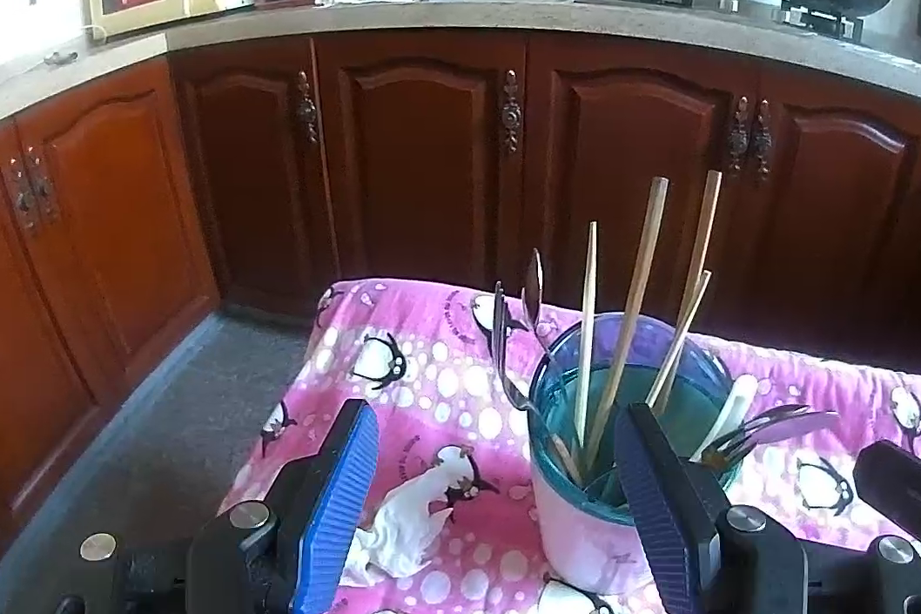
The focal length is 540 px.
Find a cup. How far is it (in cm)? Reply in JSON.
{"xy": [590, 541], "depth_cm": 24.7}
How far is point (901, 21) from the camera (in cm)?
101.5
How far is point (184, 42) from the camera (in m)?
0.91
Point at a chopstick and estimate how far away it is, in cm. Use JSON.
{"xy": [658, 183], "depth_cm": 29.0}
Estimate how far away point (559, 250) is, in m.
1.02
